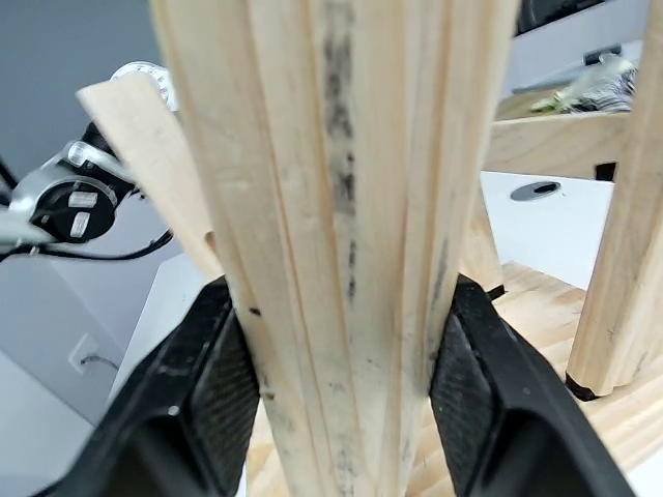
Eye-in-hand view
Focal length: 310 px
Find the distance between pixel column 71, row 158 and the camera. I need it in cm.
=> 26.8 centimeters.
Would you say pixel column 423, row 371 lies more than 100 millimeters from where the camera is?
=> Nope.
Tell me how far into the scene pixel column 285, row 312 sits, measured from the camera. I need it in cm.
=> 6.3 centimeters.
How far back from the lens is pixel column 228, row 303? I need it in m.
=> 0.067 meters.
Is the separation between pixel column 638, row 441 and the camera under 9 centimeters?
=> Nope.
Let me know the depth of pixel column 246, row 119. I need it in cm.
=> 5.2 centimeters.
